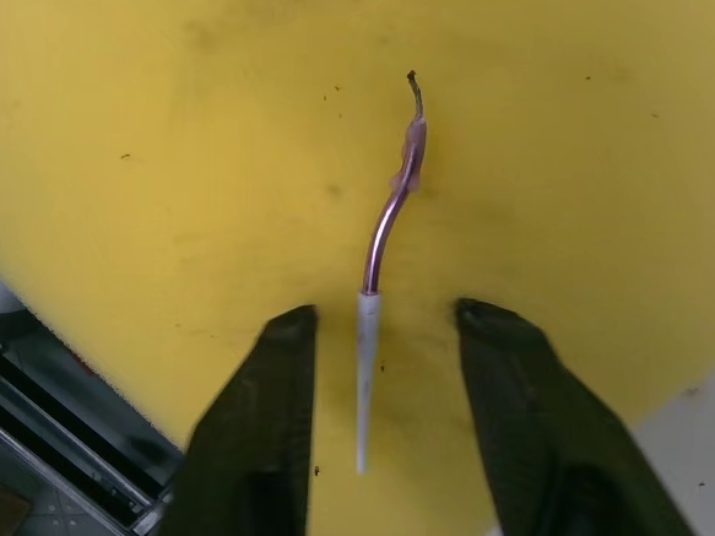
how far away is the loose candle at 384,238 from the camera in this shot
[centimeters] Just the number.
9.3
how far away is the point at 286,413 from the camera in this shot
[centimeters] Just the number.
6.6
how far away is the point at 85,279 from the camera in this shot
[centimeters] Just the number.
10.1
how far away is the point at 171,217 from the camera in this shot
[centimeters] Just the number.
9.7
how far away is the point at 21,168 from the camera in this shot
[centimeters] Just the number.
9.7
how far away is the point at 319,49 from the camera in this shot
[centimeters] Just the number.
8.7
